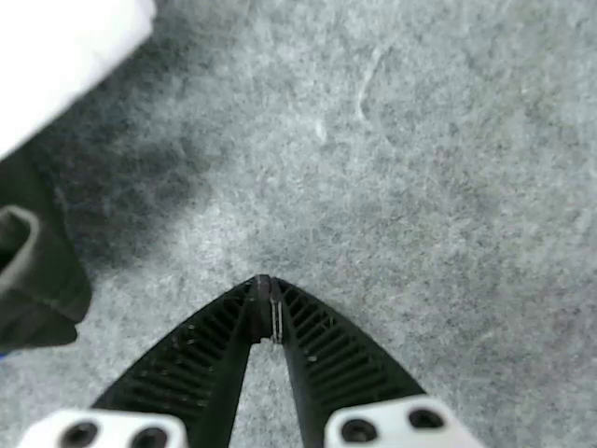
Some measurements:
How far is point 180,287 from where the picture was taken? 125 mm or so.
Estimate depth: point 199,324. Approximately 103 mm.
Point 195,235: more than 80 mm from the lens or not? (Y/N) Y.
